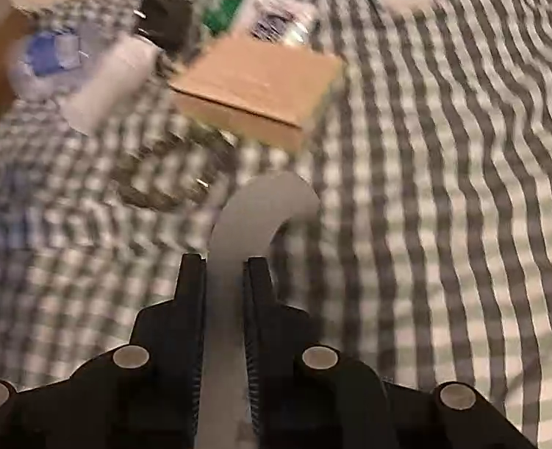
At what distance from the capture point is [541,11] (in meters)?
0.328

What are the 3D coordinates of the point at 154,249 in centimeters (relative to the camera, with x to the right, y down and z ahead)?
(-7.4, 1.7, 27.2)

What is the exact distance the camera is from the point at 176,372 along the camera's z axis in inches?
3.03

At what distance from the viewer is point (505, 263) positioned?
0.230 m

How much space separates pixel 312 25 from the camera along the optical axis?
0.374 meters

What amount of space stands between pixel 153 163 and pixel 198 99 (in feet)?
0.184

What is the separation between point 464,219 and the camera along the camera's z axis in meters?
0.246

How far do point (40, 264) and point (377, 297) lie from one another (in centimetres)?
21.1

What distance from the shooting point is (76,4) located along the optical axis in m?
0.490

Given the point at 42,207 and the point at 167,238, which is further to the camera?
the point at 42,207

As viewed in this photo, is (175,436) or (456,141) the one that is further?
(456,141)

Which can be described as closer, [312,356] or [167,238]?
[312,356]

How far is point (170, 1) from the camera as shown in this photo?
1.280 ft

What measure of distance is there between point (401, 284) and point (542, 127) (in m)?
0.150

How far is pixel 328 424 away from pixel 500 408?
0.165m

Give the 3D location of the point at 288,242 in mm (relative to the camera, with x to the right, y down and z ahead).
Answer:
(7, 10, 258)

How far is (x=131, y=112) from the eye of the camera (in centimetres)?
34.6

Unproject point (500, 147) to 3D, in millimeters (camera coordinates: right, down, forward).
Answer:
(147, -44, 267)

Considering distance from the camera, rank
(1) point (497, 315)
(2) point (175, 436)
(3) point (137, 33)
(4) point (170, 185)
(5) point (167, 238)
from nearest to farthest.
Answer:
(2) point (175, 436)
(1) point (497, 315)
(5) point (167, 238)
(4) point (170, 185)
(3) point (137, 33)

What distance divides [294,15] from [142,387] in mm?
348

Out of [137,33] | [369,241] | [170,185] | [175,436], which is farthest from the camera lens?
[137,33]

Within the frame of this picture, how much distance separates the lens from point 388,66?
32.6 cm

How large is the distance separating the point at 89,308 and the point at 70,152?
0.472ft
